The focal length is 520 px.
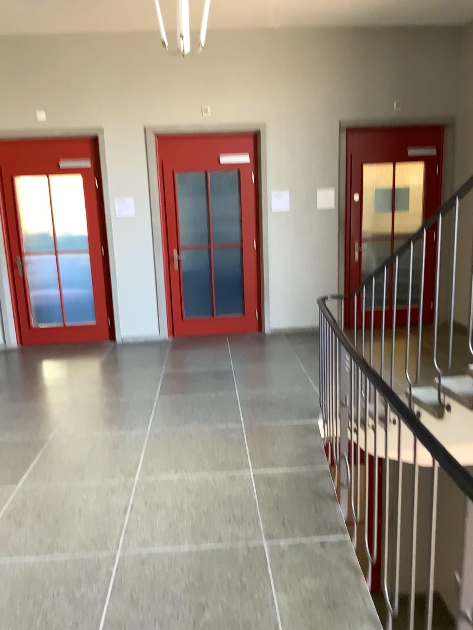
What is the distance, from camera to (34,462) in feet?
11.0

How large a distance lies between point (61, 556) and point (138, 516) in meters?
0.42

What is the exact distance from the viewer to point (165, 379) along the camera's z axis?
4934 millimetres

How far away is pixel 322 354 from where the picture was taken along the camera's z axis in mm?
3668

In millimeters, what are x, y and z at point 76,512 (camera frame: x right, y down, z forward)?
(-844, 1082, 2783)

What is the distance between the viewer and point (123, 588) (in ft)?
7.30

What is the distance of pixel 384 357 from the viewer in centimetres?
330

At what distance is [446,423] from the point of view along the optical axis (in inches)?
109

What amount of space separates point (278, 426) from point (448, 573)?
242 centimetres

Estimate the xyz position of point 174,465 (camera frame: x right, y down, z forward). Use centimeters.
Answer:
(-38, 98, 327)

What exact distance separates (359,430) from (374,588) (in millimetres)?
627

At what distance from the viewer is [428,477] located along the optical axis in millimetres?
1539

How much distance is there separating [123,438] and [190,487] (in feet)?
2.79

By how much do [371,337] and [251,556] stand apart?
65.2 inches

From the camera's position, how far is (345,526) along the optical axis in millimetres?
2512

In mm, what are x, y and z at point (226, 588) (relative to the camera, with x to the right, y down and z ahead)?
(-37, 1178, 2203)

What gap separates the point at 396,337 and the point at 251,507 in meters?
1.31

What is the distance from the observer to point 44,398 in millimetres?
4488
